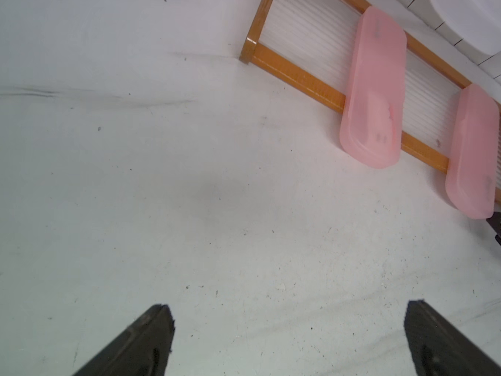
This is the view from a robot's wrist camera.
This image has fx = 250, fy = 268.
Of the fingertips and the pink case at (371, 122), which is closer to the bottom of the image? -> The fingertips.
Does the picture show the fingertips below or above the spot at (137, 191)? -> Below.
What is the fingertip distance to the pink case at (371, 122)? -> 240 mm.
